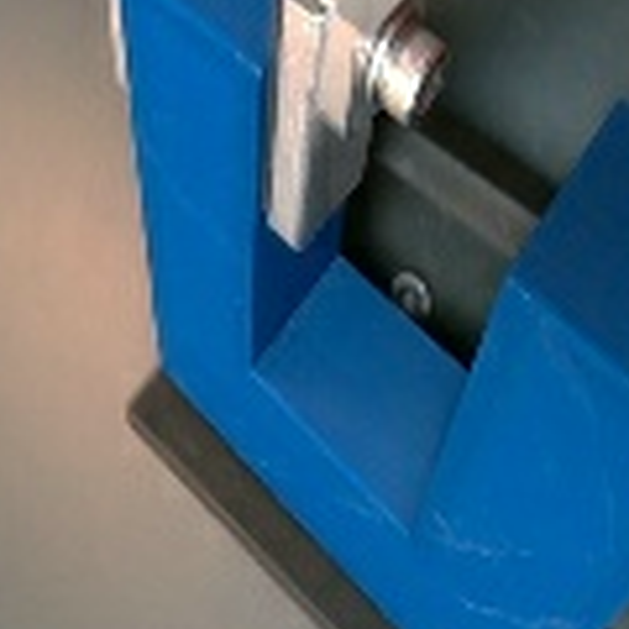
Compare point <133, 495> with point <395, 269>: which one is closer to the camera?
point <395, 269>

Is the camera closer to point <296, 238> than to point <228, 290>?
yep

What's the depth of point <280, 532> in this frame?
19.5 centimetres

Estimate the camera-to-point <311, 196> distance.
13.2 centimetres

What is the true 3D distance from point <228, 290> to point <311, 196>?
3.4 centimetres

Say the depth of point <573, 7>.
18.9 centimetres

